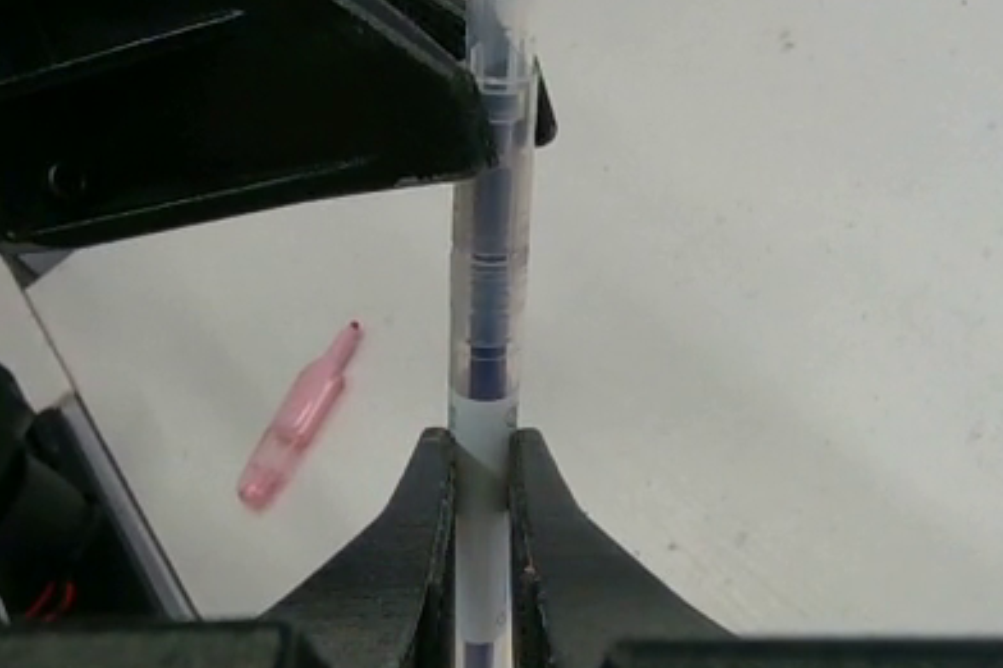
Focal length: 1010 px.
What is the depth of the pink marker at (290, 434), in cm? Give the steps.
Physical size ≈ 11.8 cm
Endpoints: (249, 505), (357, 322)
Size in pixels = √((357 − 249)² + (505 − 322)²) = 212 px
Distance from the camera = focal length × physical size ÷ size in pixels = 1010 × 11.8 ÷ 212 = 56.2 cm
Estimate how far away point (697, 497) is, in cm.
44.2
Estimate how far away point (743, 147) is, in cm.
55.9
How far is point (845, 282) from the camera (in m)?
0.483
